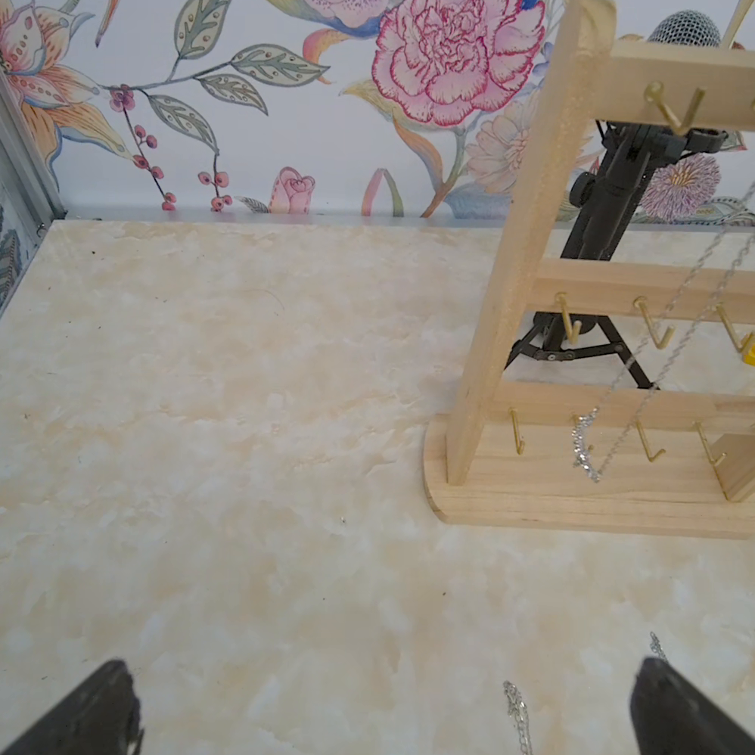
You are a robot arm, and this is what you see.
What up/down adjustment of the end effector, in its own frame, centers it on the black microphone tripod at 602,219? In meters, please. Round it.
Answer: 0.04 m up
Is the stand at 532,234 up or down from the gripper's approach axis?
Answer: up
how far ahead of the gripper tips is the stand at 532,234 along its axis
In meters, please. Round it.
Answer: 0.17 m
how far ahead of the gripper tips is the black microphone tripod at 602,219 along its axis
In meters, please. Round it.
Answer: 0.30 m
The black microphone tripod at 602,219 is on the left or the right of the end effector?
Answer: right
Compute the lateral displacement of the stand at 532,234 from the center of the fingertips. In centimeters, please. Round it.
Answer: 6 cm right
